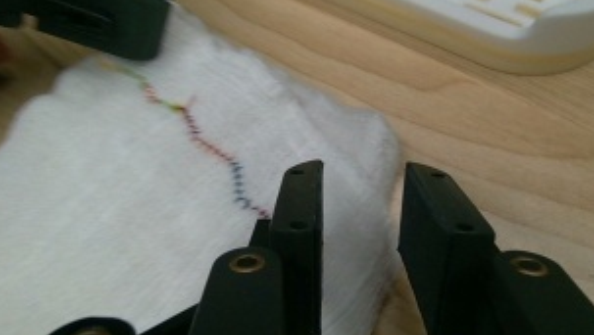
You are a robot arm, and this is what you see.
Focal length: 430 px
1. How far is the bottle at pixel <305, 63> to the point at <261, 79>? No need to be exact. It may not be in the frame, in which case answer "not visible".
not visible
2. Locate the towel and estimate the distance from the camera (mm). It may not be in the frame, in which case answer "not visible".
<93, 206>, 134 mm
